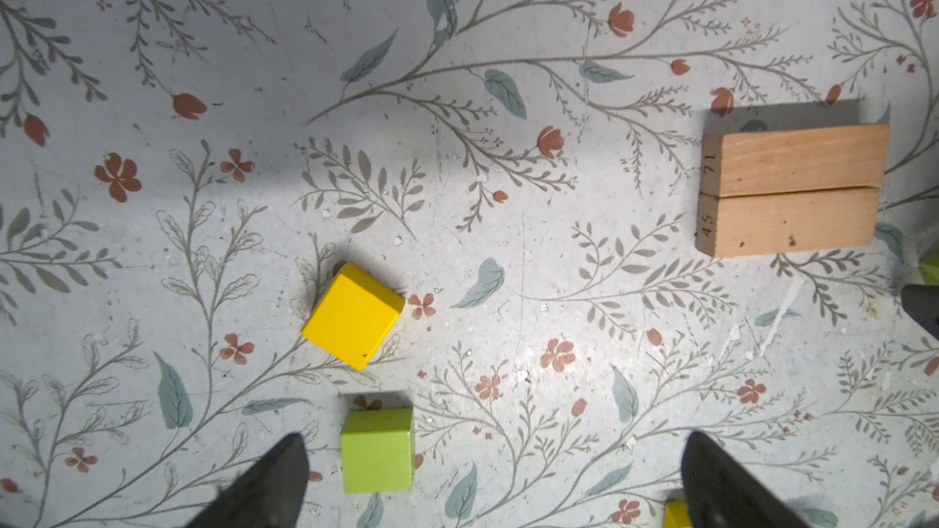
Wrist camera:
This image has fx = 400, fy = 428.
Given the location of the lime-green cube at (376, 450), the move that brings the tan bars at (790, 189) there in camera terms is 17.9 centimetres left, 10.8 centimetres down and 0.6 centimetres forward.
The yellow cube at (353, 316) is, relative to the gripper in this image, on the left.
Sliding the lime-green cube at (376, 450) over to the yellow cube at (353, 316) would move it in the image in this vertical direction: up.
